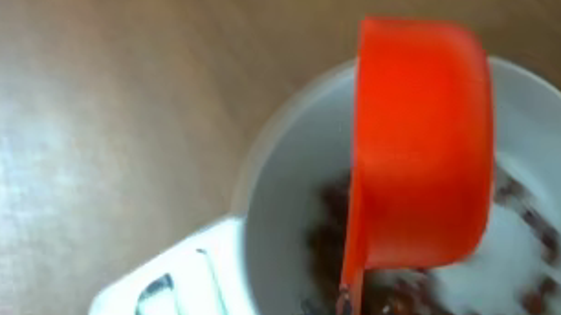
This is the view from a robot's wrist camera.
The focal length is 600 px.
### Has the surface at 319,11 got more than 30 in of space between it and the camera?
No

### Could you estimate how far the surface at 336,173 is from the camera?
About 9 in

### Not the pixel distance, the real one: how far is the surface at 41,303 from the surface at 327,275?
About 7 in

